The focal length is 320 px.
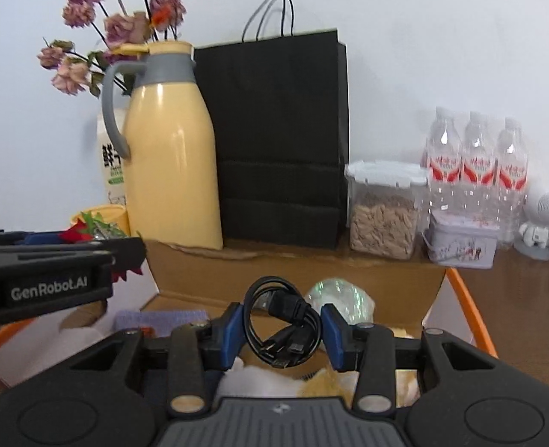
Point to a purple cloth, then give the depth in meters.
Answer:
[160,318], 0.296 meters

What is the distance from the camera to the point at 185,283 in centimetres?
34.3

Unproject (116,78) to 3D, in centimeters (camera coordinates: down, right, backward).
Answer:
(-28.5, -31.0, -52.3)

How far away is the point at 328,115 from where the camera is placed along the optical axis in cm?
42.7

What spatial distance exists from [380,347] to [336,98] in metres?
0.40

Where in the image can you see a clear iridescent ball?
[340, 295]

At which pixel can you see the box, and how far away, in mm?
(468, 303), 199 mm

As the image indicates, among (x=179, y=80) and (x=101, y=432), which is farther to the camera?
(x=179, y=80)

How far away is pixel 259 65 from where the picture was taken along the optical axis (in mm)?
452

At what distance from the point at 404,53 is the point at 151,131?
42.6 centimetres

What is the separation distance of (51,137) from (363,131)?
0.92 meters

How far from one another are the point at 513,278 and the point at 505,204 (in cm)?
13.5

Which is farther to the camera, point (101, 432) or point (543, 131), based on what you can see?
point (543, 131)

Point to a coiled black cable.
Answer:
(284, 331)

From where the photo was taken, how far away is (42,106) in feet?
2.59

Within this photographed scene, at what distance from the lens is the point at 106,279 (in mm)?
116

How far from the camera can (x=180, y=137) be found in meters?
0.39

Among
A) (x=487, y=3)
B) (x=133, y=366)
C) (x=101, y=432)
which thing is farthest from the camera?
(x=487, y=3)

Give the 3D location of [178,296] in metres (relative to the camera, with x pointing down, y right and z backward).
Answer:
(0.084, -0.112, -0.350)

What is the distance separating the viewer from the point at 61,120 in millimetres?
772

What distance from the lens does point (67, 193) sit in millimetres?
847
